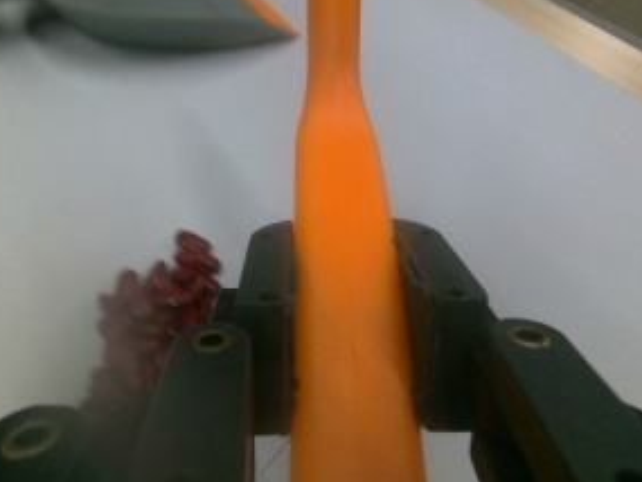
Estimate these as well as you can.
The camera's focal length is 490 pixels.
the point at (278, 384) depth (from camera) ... 7.7 centimetres
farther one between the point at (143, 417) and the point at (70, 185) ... the point at (70, 185)
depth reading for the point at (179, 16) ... 27.5 centimetres
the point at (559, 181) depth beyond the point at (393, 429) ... 17.7 centimetres
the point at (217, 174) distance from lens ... 23.4 centimetres
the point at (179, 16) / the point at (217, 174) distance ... 11.0 centimetres
